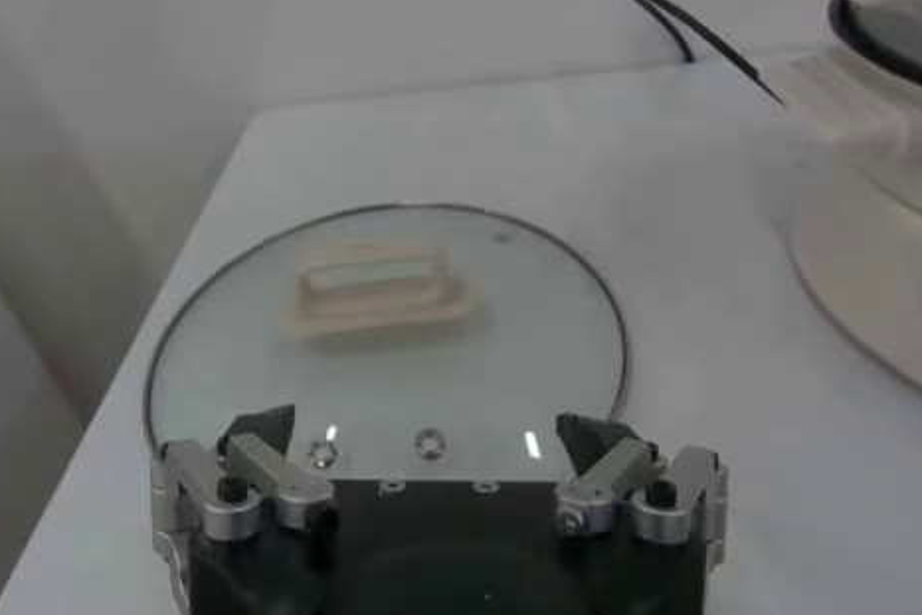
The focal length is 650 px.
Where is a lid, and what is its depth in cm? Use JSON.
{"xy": [414, 319], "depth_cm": 36.3}
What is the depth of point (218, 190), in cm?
56.7
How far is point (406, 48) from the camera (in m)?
0.658
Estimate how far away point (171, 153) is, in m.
0.727
